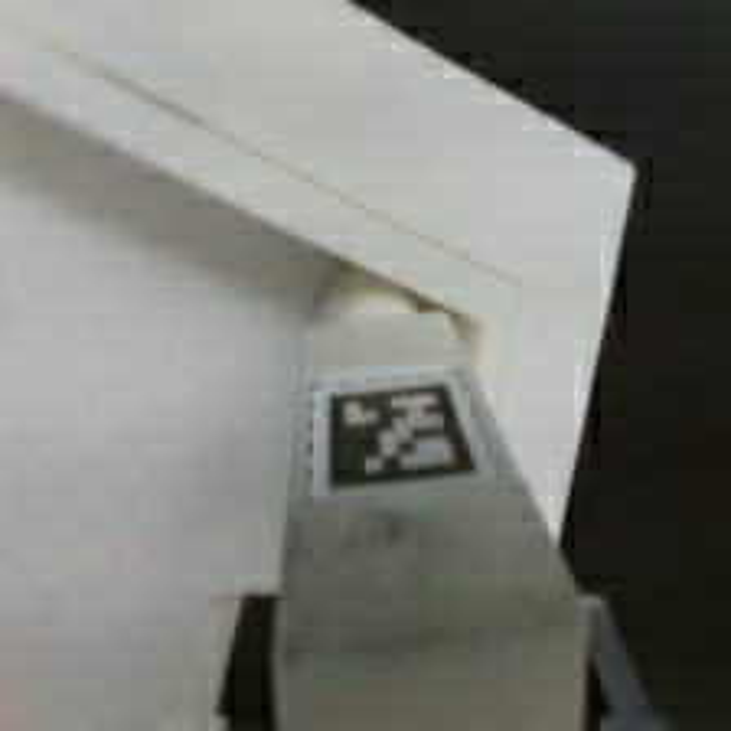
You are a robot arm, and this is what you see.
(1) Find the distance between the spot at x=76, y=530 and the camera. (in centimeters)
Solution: 13.9
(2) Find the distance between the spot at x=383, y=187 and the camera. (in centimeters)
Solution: 10.6
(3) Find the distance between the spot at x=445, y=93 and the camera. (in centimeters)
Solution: 10.5
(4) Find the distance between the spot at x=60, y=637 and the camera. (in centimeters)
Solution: 14.3
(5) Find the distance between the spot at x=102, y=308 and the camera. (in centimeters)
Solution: 13.1
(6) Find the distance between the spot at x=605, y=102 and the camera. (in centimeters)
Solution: 13.7
